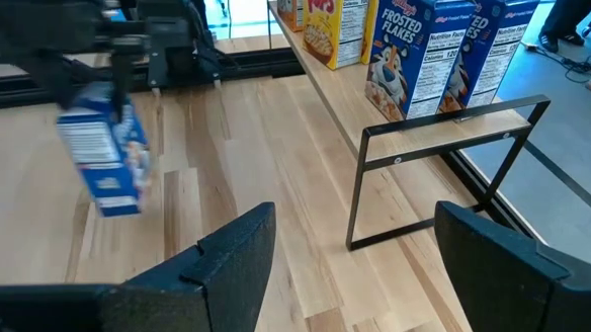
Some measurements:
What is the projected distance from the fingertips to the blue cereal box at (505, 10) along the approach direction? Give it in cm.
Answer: 19.1 cm
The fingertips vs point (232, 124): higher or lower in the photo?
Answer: lower
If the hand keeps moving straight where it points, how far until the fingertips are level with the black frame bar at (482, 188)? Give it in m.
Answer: 0.317 m
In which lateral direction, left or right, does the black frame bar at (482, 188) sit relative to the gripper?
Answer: right
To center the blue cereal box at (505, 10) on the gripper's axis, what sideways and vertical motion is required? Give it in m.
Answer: right by 0.130 m, up by 0.075 m
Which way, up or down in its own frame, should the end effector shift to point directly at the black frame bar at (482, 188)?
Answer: down
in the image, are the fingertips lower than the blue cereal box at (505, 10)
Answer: yes
